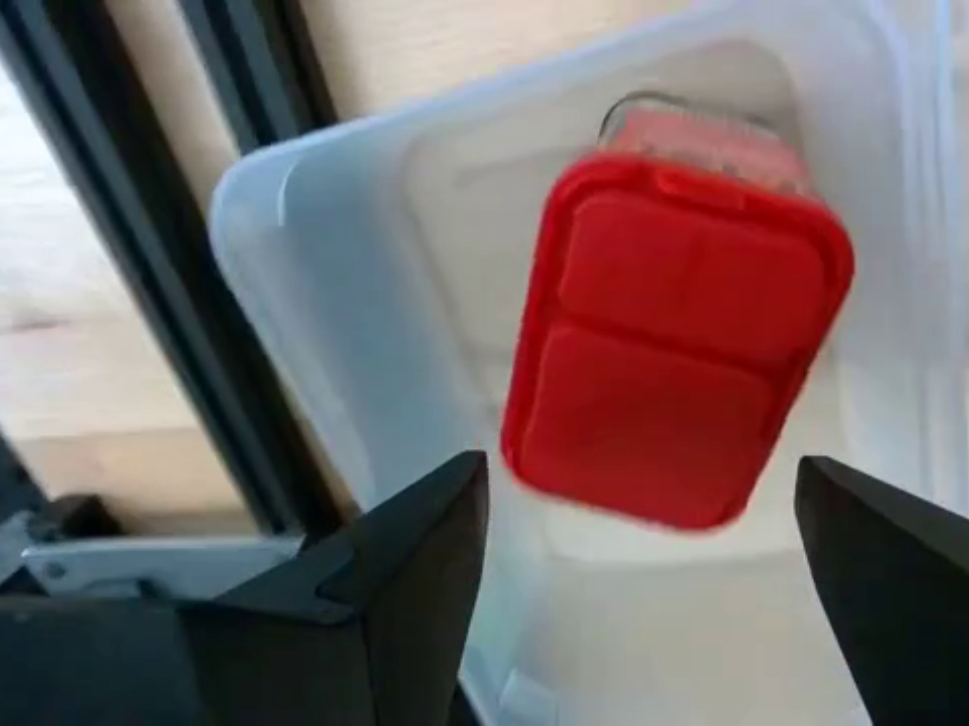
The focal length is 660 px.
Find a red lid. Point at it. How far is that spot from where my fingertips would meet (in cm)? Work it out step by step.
Where the fingertips would meet: at (628, 484), depth ≈ 11.0 cm
Red lid: at (671, 341), depth ≈ 10.4 cm
Forward = object depth − fingertip depth = 10.4 − 11.0 = -0.6 cm
Right of the fingertips ≈ 0.6 cm
Down from the fingertips ≈ -2.4 cm
Distance = √(forward² + right² + down²) = √((-0.6)² + 0.6² + (-2.4)²) = 2.5 cm
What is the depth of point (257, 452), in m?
0.22
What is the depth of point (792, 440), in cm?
20.6
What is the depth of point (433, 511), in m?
0.08
